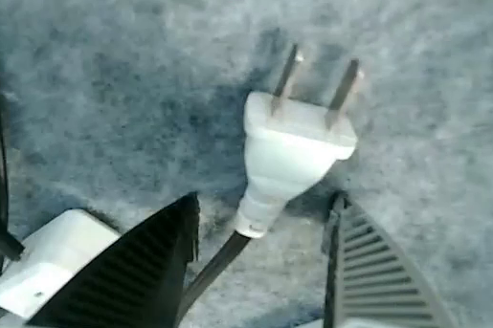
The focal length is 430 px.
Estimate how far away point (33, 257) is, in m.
0.137
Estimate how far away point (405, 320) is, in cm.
8.2
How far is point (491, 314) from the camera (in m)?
0.169
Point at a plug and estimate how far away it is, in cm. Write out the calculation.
Pixel: (296, 139)
Endpoints: (246, 138), (354, 149)
Size in pixels = sqrt((354 - 246)**2 + (149 - 138)**2) = 109 px
Physical size ~ 2.6 cm
Depth = focal length * physical size / size in pixels = 430 * 2.6 / 109 = 10.3 cm
